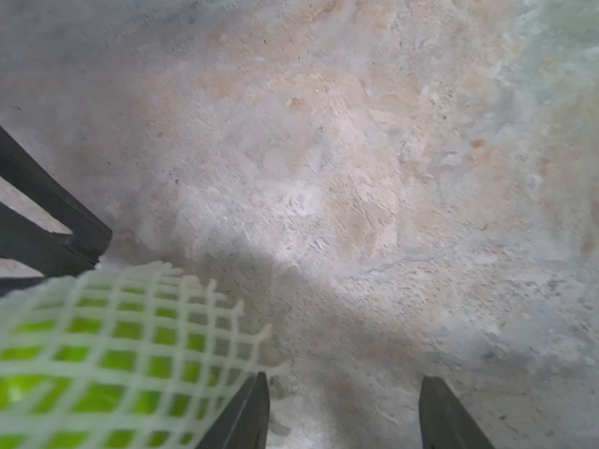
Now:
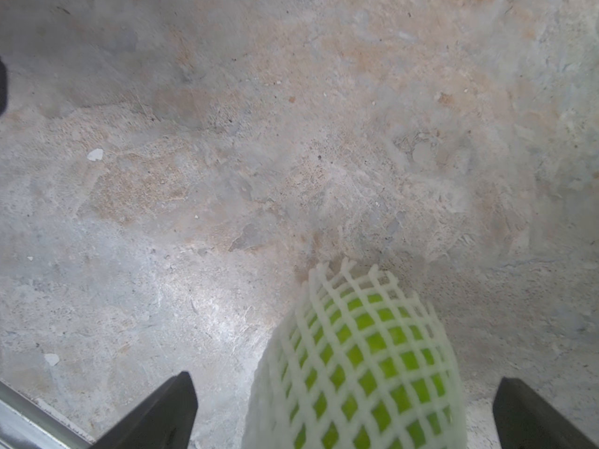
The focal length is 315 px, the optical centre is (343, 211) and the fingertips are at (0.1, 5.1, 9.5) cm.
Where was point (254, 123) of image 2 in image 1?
[127, 161]
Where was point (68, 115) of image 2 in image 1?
out of view
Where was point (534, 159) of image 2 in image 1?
[395, 141]
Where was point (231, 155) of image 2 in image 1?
[104, 193]
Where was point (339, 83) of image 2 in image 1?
[200, 112]
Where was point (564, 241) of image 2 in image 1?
[444, 231]
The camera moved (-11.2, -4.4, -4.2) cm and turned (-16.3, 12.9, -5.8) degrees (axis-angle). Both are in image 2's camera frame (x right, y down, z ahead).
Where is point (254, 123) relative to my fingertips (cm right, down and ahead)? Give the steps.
Same point in image 1: (127, 161)
Lens distortion: small
Without the rotation = (127, 161) rotated by (16.3, -12.9, 5.8) degrees = (-23, 2)
Disparity in x = -23 − 254 = -277 px
Pixels from centre = -23 − 343 = -366 px
Depth = (focal length × move right − pixels from centre × move ahead) / disparity = (315 × (-11.2) − (-366) × (-4.2)) / (-277) = (-3528 − 1537.2) / (-277) = -5065.2 / (-277) = 18.3 cm
Right of the camera ≈ -5.2 cm
Down from the camera ≈ -4.8 cm
Offset = (right, down, depth) − fingertips = (-5.2, -4.8, 18.3) − (0.1, 5.1, 9.5) = (-5.3, -9.9, 8.8) cm
Between the fingers? no
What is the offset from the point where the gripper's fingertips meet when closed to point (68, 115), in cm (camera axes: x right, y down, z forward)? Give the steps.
Same point in image 1: out of view, so can't triangulate
Estimated depth ≈ 18.4 cm
Right of the camera ≈ -16.0 cm
Down from the camera ≈ -5.3 cm
Offset = (right, down, depth) − fingertips = (-16.0, -5.3, 18.4) − (0.1, 5.1, 9.5) = (-16.1, -10.4, 8.9) cm
Between the fingers? no
